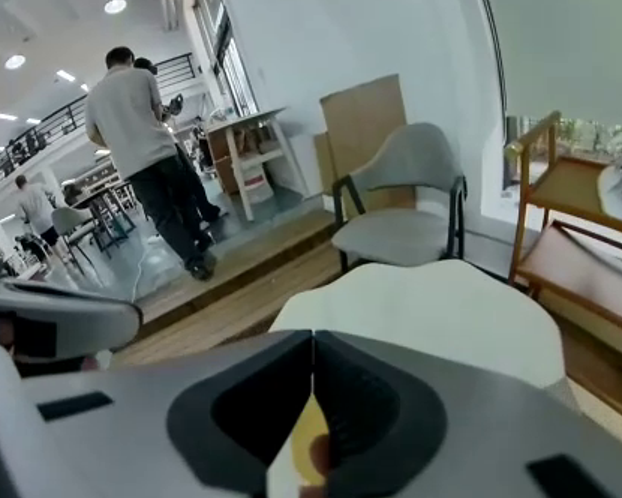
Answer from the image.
Estimate the depth separation of point (325, 260) relative to point (484, 71). Measure in metres. Reply in plain English.
0.85 m farther.
Estimate the depth separation of point (236, 215) relative to point (201, 246). Measure in metres. Reply in plain English.
0.41 m farther.
Estimate the depth separation of point (246, 30) relative to point (316, 269). Measure in metres. Reply in plain English.
0.24 m farther.
In this picture, how far from the camera is point (134, 119) in metres? Reply in plain English.
About 1.02 m.
How far is point (201, 246) from point (246, 30) in metres? Reply in plain English.
It's about 2.11 m.
What is the distance between point (325, 260) and point (484, 71), measured point to point in metres? Reply in plain English.
About 1.20 m.
